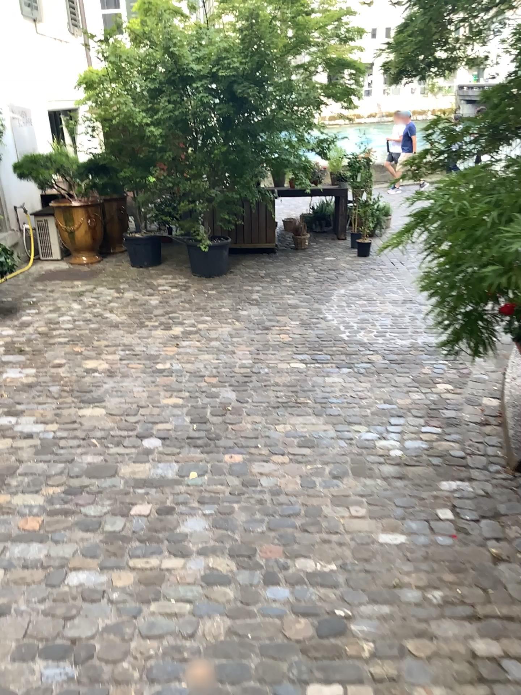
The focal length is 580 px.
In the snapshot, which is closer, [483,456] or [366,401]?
[483,456]

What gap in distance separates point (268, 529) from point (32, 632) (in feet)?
3.09

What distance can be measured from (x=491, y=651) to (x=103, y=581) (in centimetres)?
132

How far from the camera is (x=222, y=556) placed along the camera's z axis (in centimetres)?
222

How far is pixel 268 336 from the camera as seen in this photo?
179 inches

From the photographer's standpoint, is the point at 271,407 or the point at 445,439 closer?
the point at 445,439

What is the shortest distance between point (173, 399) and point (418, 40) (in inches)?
95.9

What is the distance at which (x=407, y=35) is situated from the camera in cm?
160

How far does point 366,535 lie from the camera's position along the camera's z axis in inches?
92.7

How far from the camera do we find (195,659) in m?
1.76

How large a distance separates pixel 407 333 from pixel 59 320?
9.52ft

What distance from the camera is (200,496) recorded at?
8.46 feet

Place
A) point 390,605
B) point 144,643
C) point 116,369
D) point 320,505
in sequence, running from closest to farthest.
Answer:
point 144,643
point 390,605
point 320,505
point 116,369

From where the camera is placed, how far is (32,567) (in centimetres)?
215

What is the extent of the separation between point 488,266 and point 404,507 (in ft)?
5.08

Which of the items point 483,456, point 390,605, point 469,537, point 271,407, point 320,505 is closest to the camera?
point 390,605

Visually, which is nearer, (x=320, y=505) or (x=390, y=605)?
(x=390, y=605)

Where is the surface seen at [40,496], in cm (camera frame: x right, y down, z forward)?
(-97, 70, 257)

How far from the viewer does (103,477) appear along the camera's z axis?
271 centimetres

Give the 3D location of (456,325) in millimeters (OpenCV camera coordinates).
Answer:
(528, -38, 1549)

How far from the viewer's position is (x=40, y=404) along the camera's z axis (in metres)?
3.45

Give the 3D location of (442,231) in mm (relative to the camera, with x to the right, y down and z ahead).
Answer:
(437, -261, 1378)

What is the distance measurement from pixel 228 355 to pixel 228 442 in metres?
1.21
